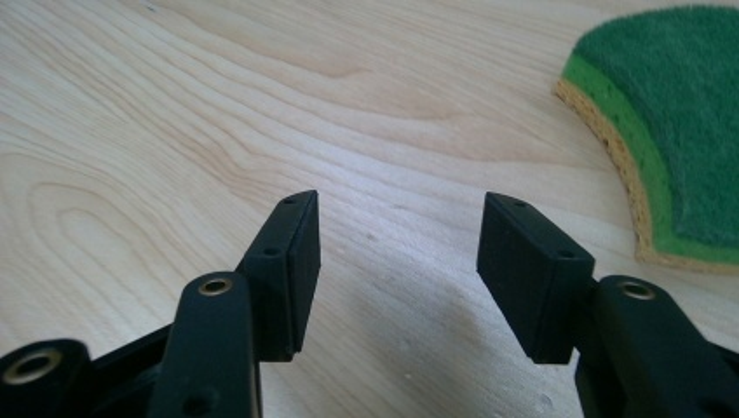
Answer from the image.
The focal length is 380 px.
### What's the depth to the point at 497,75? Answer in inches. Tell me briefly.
6.7 in, roughly.

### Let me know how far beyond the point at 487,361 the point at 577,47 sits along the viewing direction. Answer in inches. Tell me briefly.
Looks like 1.2 in.

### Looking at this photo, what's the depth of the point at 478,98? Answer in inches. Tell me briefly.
Close to 6.5 in.

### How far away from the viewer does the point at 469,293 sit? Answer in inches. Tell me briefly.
About 4.9 in from the camera.

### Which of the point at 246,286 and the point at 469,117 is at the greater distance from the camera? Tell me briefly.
I'd go with the point at 469,117.

